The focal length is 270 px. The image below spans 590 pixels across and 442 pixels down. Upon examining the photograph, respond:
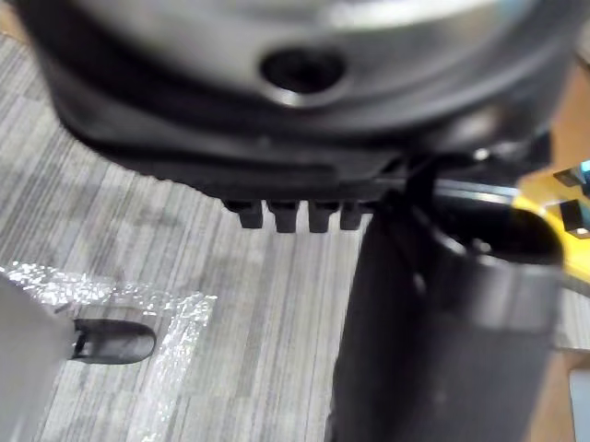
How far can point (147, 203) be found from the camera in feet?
1.903

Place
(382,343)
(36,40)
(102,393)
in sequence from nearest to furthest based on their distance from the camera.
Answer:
1. (36,40)
2. (382,343)
3. (102,393)

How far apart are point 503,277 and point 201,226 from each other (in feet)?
2.062

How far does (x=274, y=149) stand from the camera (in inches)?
2.07

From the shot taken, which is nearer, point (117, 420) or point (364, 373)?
point (364, 373)

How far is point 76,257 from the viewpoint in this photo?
51.7 centimetres

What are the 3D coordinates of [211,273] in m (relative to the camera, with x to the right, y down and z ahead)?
(-0.213, 0.085, 0.605)

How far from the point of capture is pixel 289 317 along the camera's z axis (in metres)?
0.671

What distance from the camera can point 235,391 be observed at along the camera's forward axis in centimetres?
59.0

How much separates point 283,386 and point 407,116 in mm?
704

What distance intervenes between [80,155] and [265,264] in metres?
0.439

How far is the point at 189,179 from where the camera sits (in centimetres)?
6.4

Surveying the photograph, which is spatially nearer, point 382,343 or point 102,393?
point 382,343

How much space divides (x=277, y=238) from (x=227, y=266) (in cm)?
13.8

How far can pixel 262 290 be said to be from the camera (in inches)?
25.53

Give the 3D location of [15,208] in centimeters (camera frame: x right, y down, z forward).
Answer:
(-53.8, -4.9, 49.5)

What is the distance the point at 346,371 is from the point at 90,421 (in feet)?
2.091

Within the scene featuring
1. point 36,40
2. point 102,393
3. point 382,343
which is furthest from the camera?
point 102,393

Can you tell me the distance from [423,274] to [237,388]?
2.143ft

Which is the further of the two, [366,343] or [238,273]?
[238,273]

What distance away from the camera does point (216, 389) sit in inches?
22.66

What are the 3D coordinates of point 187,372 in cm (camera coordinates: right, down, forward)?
(-24.5, 27.9, 55.9)

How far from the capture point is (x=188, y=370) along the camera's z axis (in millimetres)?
561
